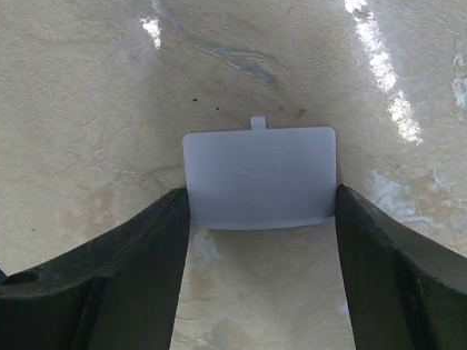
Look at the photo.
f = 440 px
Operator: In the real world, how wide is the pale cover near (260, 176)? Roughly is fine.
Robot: 5 cm
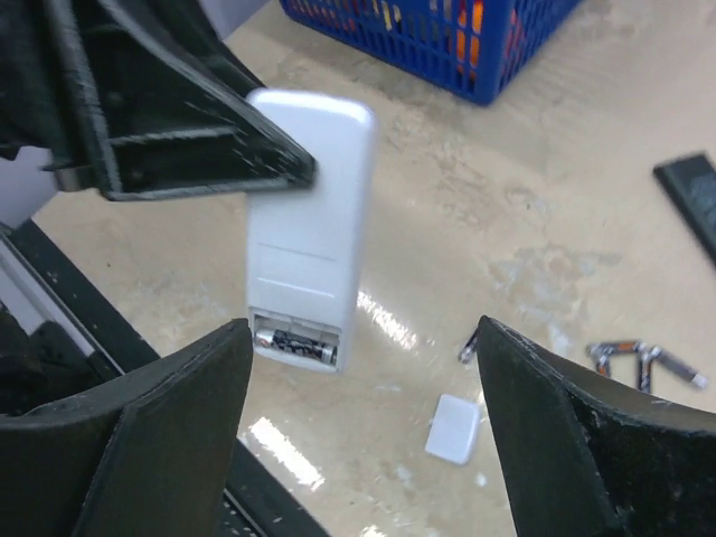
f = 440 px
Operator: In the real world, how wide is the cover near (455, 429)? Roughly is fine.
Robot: 4 cm
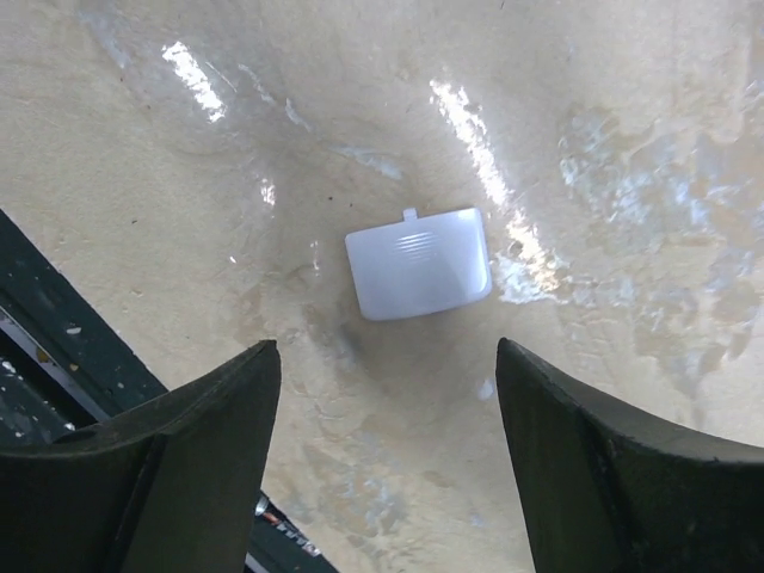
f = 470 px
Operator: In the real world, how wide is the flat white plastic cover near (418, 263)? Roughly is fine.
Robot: 5 cm
